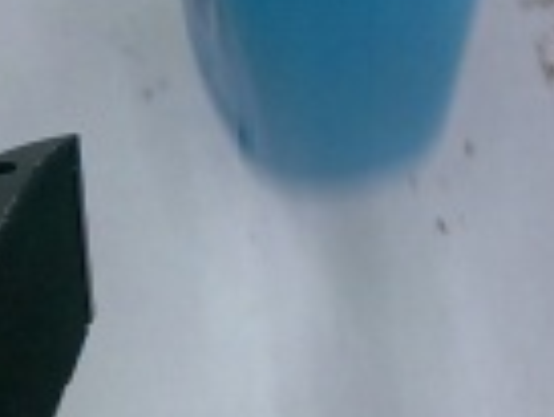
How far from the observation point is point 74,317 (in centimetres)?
10.1

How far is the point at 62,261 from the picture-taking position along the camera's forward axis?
3.77 inches

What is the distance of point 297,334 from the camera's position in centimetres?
21.0

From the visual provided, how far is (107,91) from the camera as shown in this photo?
0.761 ft

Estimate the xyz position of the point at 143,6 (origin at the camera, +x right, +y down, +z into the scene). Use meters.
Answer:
(-0.037, -0.056, 0.239)

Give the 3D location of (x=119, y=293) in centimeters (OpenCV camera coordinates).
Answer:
(-3.8, 2.0, 21.6)

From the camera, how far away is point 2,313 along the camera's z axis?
0.079 m

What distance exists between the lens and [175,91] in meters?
0.231

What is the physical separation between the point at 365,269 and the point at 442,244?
20 millimetres

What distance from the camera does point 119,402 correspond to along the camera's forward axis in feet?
0.682

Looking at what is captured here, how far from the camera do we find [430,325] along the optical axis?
0.685 feet

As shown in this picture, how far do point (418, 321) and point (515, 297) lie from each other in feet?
0.078

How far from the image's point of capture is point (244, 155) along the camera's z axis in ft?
0.733

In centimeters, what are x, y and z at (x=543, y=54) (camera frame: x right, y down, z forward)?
(7.0, -4.1, 22.8)
